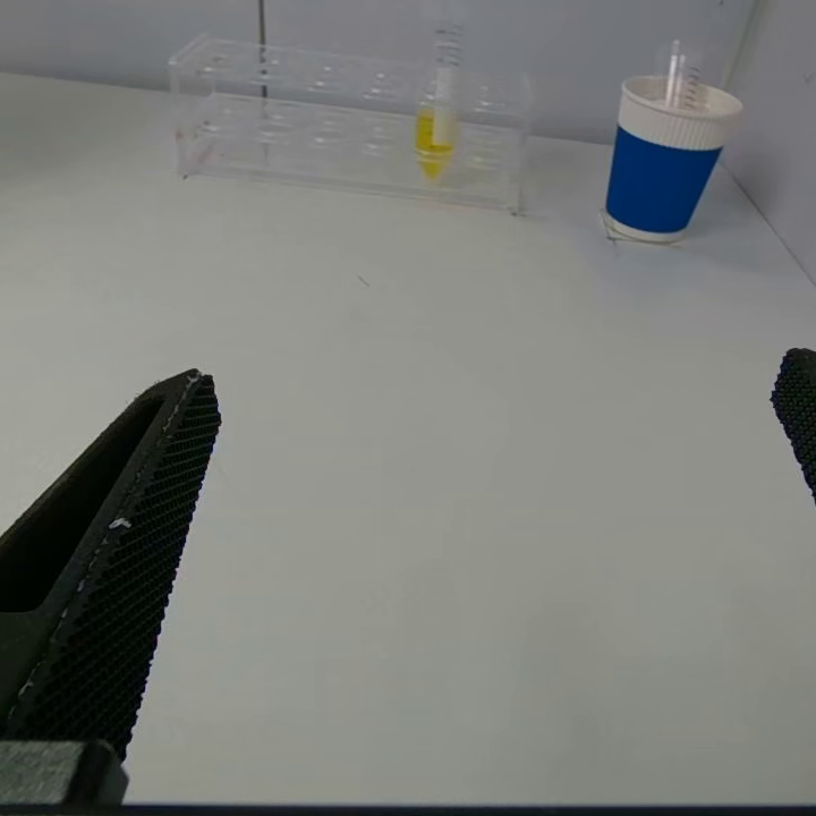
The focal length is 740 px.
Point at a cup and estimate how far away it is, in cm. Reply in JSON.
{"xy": [672, 137], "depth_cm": 45.5}
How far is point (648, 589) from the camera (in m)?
0.27
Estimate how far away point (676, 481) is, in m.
0.32
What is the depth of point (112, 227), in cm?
43.8
